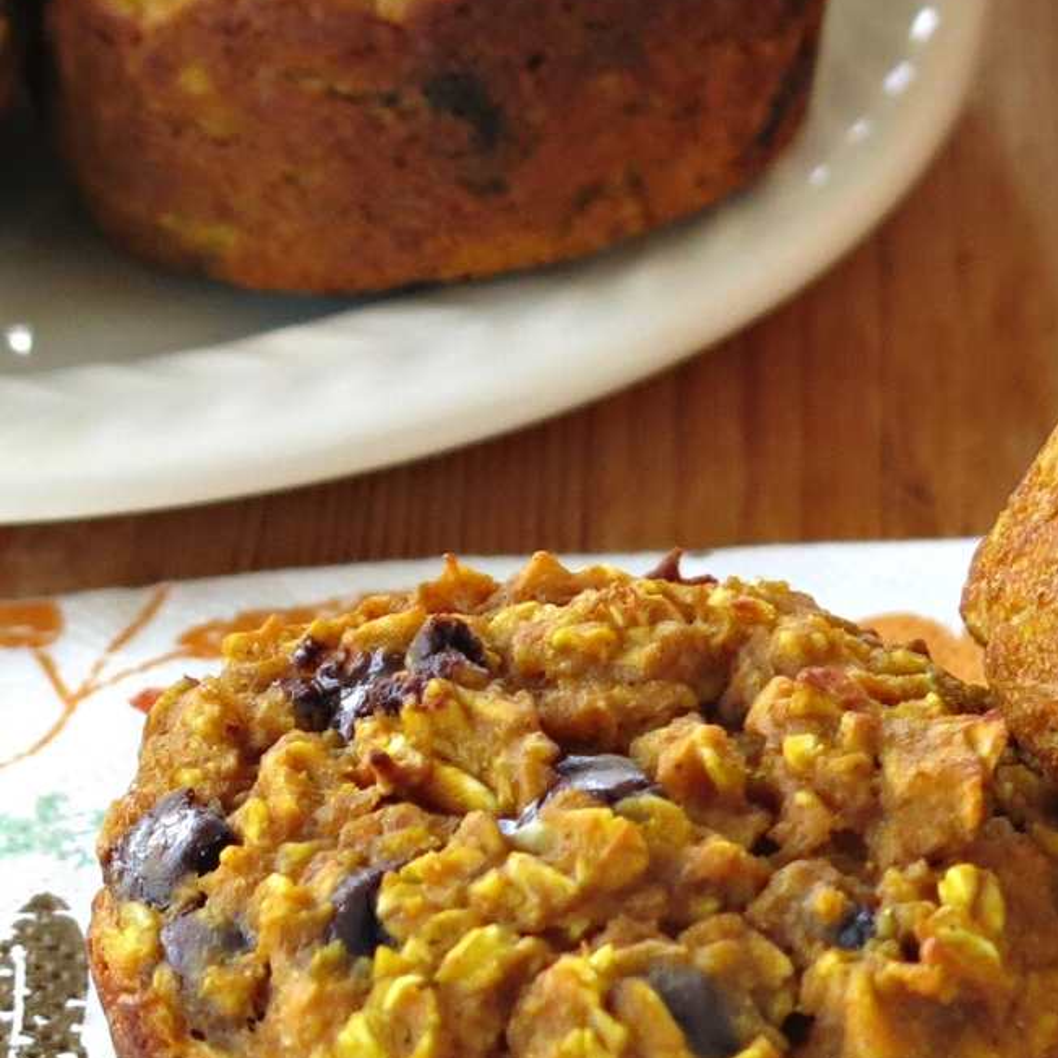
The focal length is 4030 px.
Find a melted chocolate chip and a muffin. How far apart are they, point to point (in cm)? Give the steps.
Melted chocolate chip: at (378, 675), depth ≈ 28.0 cm
Muffin: at (597, 993), depth ≈ 25.6 cm
Difference in the image plane ≈ 2.7 cm
Depth difference = 28.0 − 25.6 = 2.4 cm
Distance = √(difference in the image plane² + depth difference²) = √(2.7² + 2.4²) = 3.6 cm
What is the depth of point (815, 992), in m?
0.26
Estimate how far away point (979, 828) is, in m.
0.27
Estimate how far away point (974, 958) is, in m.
0.26
